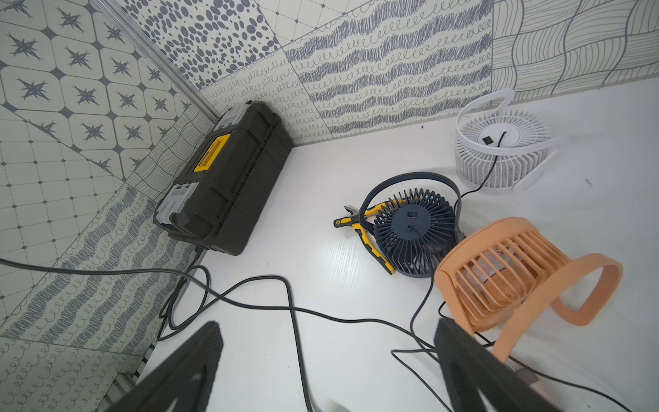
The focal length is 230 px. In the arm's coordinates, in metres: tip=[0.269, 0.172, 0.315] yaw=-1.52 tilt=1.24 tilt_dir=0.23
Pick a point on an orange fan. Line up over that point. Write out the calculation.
Orange fan: at (504, 273)
Going straight down, the gripper lands at: (436, 397)
Offset right in the picture ≈ 0.105 m
Offset up in the picture ≈ 0.081 m
Picture right, in the arm's axes = (cos(yaw), sin(yaw)) = (cos(-1.52), sin(-1.52)) = (0.051, -0.999)
Picture up, in the arm's axes = (-sin(yaw), cos(yaw)) = (0.999, 0.051)
Move = offset right · picture right + offset up · picture up = 0.105 · (0.051, -0.999) + 0.081 · (0.999, 0.051) = (0.086, -0.101) m
Goal = tip + move = (0.269, 0.172) + (0.086, -0.101) = (0.355, 0.071) m
Length of the move = √(0.086² + (-0.101)²) = 0.133 m
Lined up before moving (within 0.02 m)? 0.133 ≥ 0.02, so no
